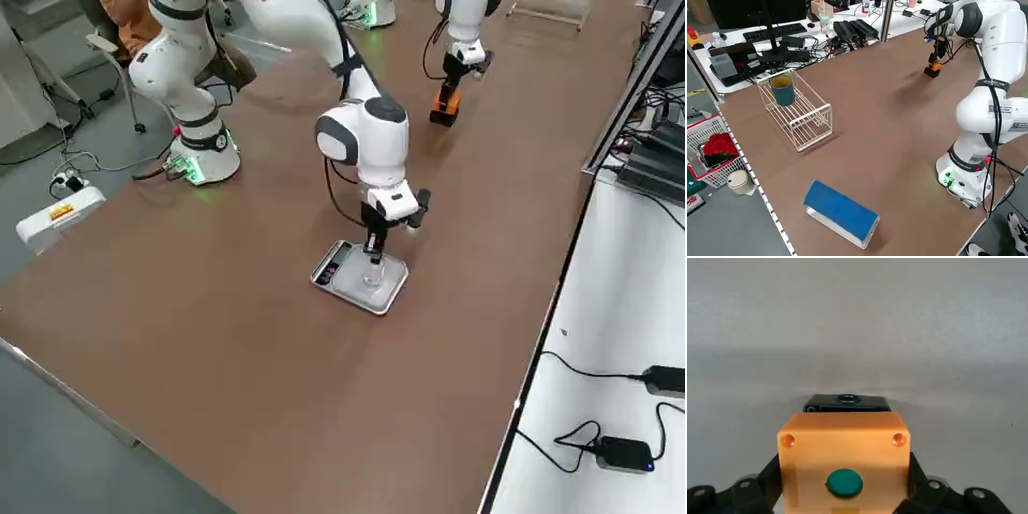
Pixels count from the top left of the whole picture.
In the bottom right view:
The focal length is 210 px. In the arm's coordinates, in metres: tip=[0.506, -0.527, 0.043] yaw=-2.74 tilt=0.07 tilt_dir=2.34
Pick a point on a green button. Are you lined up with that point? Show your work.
Green button: at (844, 483)
Spot straight below the gripper: (847, 456)
Gap right in the picture ~ 0.000 m
Gap up in the picture ~ 0.002 m
Picture right, in the arm's axes = (cos(yaw), sin(yaw)) = (cos(-2.74), sin(-2.74)) = (-0.920, -0.391)
Picture up, in the arm's axes = (-sin(yaw), cos(yaw)) = (0.391, -0.920)
Move = gap right * picture right + gap up * picture up = 0.000 * (-0.920, -0.391) + 0.002 * (0.391, -0.920) = (0.001, -0.002) m
Target = tip + move = (0.506, -0.527) + (0.001, -0.002) = (0.507, -0.529) m
Length of the move = sqrt(0.001**2 + (-0.002)**2) = 0.002 m
Lined up (within 0.02 m)? 0.002 < 0.02, so yes
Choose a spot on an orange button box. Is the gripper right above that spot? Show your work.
Orange button box: at (844, 444)
Spot straight below the gripper: (847, 456)
Gap right in the picture ~ 0.001 m
Gap up in the picture ~ 0.027 m
Picture right, in the arm's axes = (cos(yaw), sin(yaw)) = (cos(-2.74), sin(-2.74)) = (-0.920, -0.391)
Picture up, in the arm's axes = (-sin(yaw), cos(yaw)) = (0.391, -0.920)
Move = gap right * picture right + gap up * picture up = 0.001 * (-0.920, -0.391) + 0.027 * (0.391, -0.920) = (0.010, -0.025) m
Target = tip + move = (0.506, -0.527) + (0.010, -0.025) = (0.516, -0.552) m
Length of the move = sqrt(0.010**2 + (-0.025)**2) = 0.027 m
Lined up (within 0.02 m)? 0.027 >= 0.02, so no
